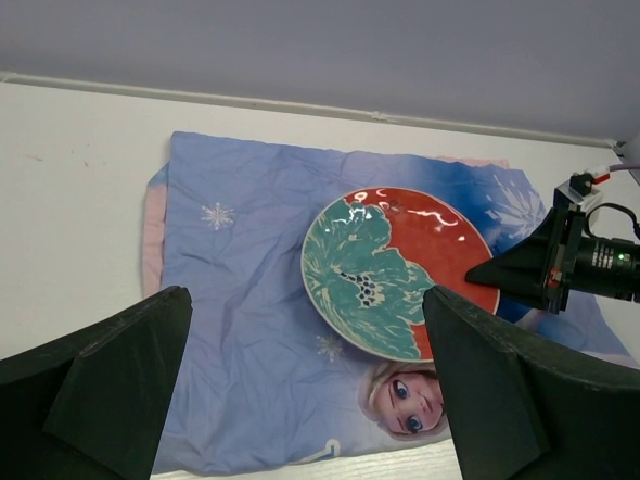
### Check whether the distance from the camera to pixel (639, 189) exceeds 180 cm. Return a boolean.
False

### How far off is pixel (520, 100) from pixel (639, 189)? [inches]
11.0 in.

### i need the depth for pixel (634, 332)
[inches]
21.7 in.

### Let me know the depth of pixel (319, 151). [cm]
60.7 cm.

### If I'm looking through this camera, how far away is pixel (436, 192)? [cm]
61.3 cm.

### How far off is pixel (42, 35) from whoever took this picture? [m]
0.548 m.

